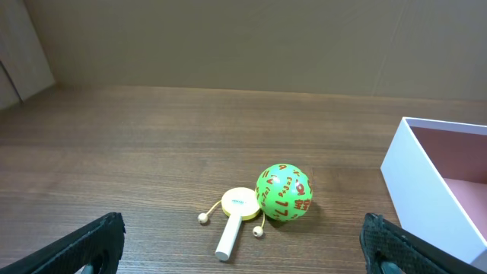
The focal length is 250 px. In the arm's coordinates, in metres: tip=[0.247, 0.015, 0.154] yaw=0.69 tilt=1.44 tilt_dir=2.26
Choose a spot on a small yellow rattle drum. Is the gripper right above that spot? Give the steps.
Small yellow rattle drum: at (237, 209)
Where the gripper would land: below the picture
Error right in the picture ≈ -0.003 m
Error up in the picture ≈ 0.140 m
Picture right, in the arm's axes = (cos(yaw), sin(yaw)) = (cos(0.69), sin(0.69)) = (0.771, 0.637)
Picture up, in the arm's axes = (-sin(yaw), cos(yaw)) = (-0.637, 0.771)
Move = error right * picture right + error up * picture up = -0.003 * (0.771, 0.637) + 0.140 * (-0.637, 0.771) = (-0.091, 0.106) m
Target = tip + move = (0.247, 0.015) + (-0.091, 0.106) = (0.156, 0.121) m
Distance to move = sqrt((-0.091)^2 + 0.106^2) = 0.140 m
Lined up (within 0.02 m)? 0.140 >= 0.02, so no
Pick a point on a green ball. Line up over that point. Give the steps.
Green ball: at (284, 192)
Where the gripper would land: below the picture
Error right in the picture ≈ 0.046 m
Error up in the picture ≈ 0.125 m
Picture right, in the arm's axes = (cos(yaw), sin(yaw)) = (cos(0.69), sin(0.69)) = (0.771, 0.637)
Picture up, in the arm's axes = (-sin(yaw), cos(yaw)) = (-0.637, 0.771)
Move = error right * picture right + error up * picture up = 0.046 * (0.771, 0.637) + 0.125 * (-0.637, 0.771) = (-0.044, 0.126) m
Target = tip + move = (0.247, 0.015) + (-0.044, 0.126) = (0.203, 0.141) m
Distance to move = sqrt((-0.044)^2 + 0.126^2) = 0.133 m
Lined up to begin with (within 0.02 m)? 0.133 >= 0.02, so no
